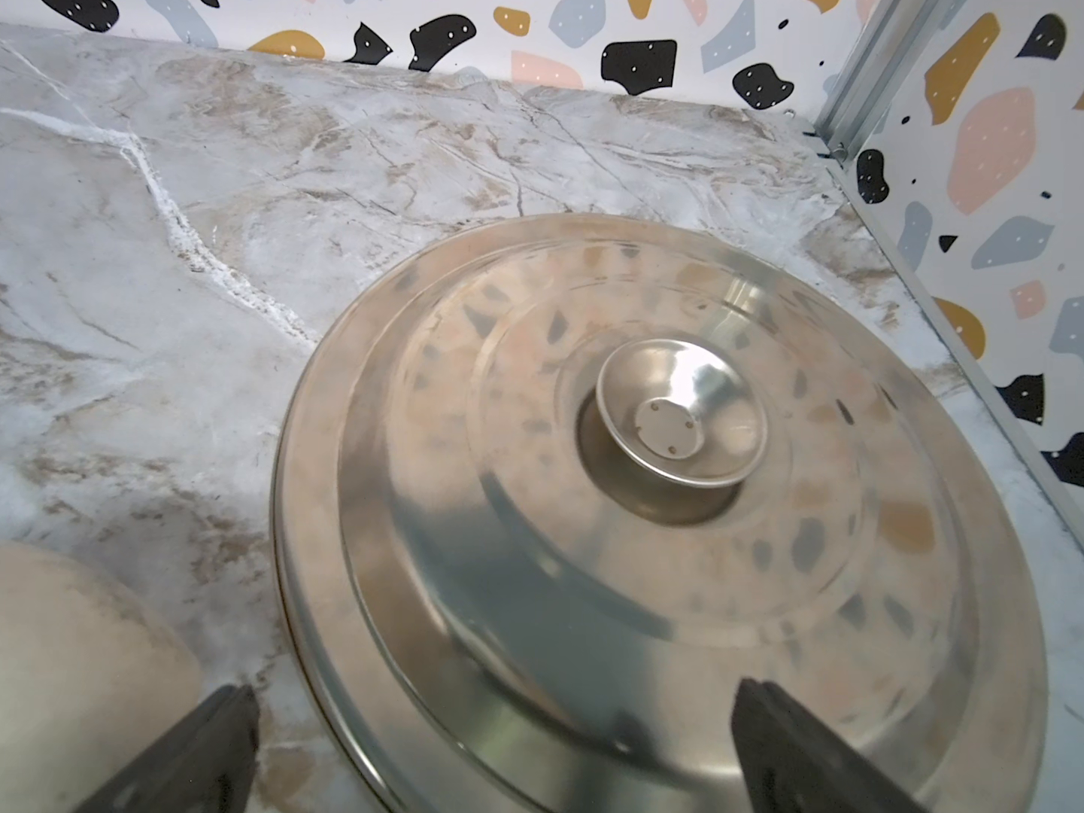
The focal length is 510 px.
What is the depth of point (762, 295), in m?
0.22
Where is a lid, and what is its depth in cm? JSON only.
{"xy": [628, 488], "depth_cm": 15.6}
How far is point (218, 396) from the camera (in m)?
0.18
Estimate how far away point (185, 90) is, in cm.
29.3
